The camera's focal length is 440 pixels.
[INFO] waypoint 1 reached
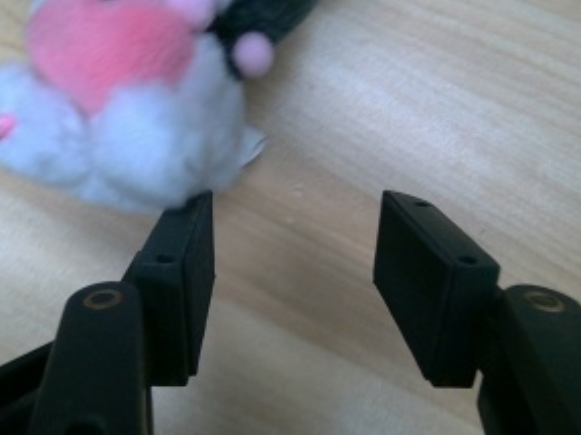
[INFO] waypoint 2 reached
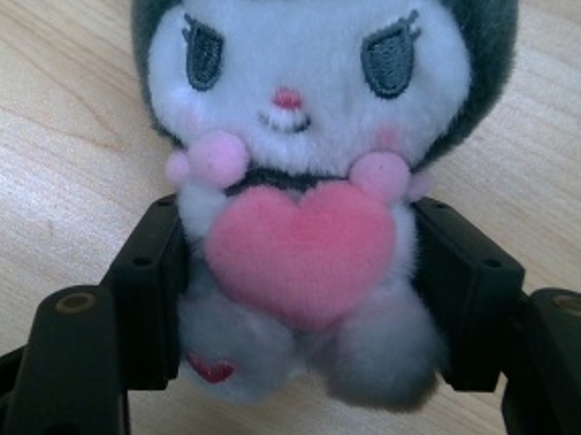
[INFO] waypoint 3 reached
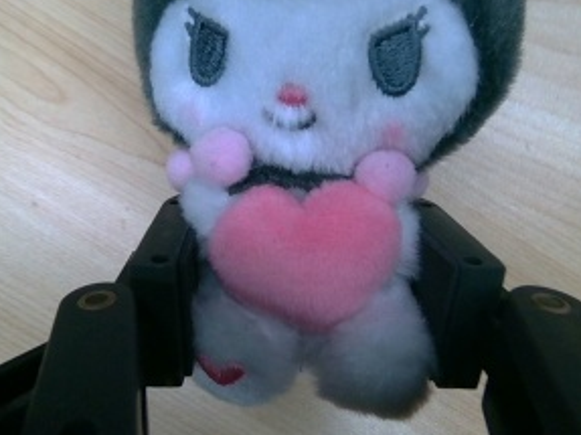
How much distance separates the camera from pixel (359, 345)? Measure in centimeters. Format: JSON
{"value_cm": 7.6}

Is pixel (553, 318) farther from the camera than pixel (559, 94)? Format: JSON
{"value": false}

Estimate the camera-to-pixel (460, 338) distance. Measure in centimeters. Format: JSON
{"value_cm": 7.8}

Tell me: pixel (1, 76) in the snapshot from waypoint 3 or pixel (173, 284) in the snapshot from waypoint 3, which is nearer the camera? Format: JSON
{"value": "pixel (173, 284) in the snapshot from waypoint 3"}

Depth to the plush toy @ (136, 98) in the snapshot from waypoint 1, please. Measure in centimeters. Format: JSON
{"value_cm": 8.0}

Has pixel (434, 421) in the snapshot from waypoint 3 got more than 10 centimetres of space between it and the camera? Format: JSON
{"value": true}

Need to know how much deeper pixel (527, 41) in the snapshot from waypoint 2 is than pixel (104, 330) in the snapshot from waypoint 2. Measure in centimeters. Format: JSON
{"value_cm": 6.1}

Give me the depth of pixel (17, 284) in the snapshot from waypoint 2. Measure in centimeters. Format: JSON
{"value_cm": 11.5}

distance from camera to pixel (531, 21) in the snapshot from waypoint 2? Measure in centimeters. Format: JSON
{"value_cm": 12.2}

